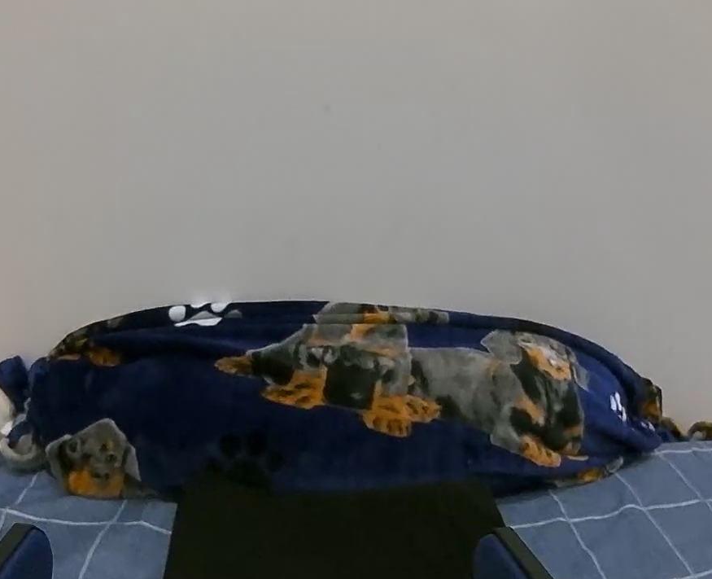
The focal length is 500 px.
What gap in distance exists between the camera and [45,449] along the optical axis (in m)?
0.468

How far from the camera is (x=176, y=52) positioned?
552 mm

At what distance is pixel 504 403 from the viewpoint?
52.0 cm

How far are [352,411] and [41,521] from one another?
343 mm

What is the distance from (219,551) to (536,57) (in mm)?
698

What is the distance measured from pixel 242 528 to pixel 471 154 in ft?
1.688

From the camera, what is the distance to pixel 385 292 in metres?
0.650

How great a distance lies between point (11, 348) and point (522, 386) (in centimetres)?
68.0

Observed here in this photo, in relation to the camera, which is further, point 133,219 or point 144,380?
point 133,219

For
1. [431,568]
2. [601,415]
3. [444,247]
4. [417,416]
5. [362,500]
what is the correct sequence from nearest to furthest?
[431,568] < [362,500] < [417,416] < [601,415] < [444,247]

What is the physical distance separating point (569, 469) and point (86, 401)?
580 mm

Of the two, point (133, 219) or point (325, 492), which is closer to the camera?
point (325, 492)

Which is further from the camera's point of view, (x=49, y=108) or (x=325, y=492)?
(x=49, y=108)

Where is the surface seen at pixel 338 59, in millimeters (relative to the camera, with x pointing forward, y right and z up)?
(581, -11, 289)

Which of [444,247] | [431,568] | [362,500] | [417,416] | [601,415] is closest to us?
[431,568]

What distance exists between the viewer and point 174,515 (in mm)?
437

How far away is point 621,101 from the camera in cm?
64.1

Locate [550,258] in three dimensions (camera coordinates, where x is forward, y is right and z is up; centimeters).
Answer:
(67.2, 27.5, 5.2)

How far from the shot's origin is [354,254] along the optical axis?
63.7cm

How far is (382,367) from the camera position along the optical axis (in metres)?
0.543

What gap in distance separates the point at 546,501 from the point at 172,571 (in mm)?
417

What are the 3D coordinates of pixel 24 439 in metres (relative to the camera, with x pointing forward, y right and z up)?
(0.488, -0.396, -0.170)

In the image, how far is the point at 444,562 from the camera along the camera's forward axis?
36.8cm
